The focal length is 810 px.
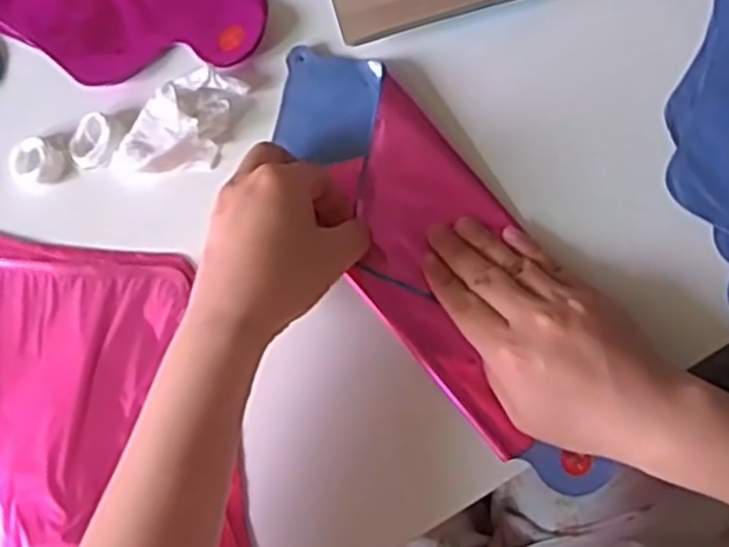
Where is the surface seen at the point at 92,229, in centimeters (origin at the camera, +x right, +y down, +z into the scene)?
(-14.7, -2.4, 45.9)

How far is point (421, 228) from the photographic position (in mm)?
434

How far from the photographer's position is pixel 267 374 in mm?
432

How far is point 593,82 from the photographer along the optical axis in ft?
1.469

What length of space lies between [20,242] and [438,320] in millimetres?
231

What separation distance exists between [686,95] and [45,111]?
357 millimetres

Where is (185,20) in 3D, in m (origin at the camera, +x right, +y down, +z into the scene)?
(-0.100, -0.144, 0.471)

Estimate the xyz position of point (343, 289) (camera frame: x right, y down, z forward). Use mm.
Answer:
(-10, 8, 437)

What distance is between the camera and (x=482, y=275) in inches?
16.21

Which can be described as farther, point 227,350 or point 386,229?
point 386,229

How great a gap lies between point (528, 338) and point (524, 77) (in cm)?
15.7

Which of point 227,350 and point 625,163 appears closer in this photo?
point 227,350

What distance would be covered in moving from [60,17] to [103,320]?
175mm

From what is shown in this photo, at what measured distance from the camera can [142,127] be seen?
1.501 ft

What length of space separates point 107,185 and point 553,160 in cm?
24.6

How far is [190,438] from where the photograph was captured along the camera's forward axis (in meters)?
0.341

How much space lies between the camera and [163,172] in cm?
46.0

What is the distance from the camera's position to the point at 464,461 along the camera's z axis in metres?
0.441

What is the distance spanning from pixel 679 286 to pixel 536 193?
0.302 ft

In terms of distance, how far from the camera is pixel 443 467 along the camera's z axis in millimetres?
442
